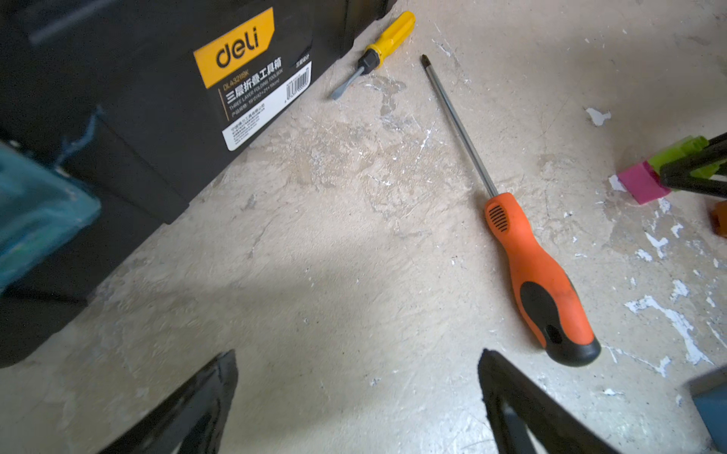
(1) Pulled directly away from the camera, would the yellow screwdriver at (400,29) lead the way ahead of the orange screwdriver at (546,297)?
Solution: Yes.
(2) If a grayscale depth render shows close things white and distant things black, which would be whiter, the orange screwdriver at (546,297) or the yellow screwdriver at (400,29)?
Solution: The orange screwdriver.
(3) Swiping the orange screwdriver at (546,297) away from the gripper: left or right, from the camera's view?
Solution: Right.
(4) Taking x as the pixel column, increasing rightward, which object would argmax over x return: the orange screwdriver at (546,297) or the yellow screwdriver at (400,29)?
Solution: The orange screwdriver.
